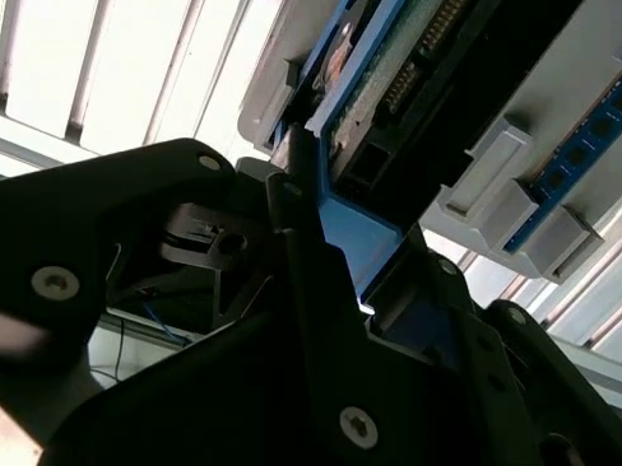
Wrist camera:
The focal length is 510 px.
How much distance lies between the surface at x=140, y=133 and the surface at x=455, y=66, point to point? Just about 8.1 inches.
How much distance lies between the surface at x=13, y=103 and the surface at x=142, y=348, point to point? Just about 44.7 inches.
How much distance lies between the surface at x=377, y=374 and the surface at x=259, y=121, point to point? Just about 8.0 inches.
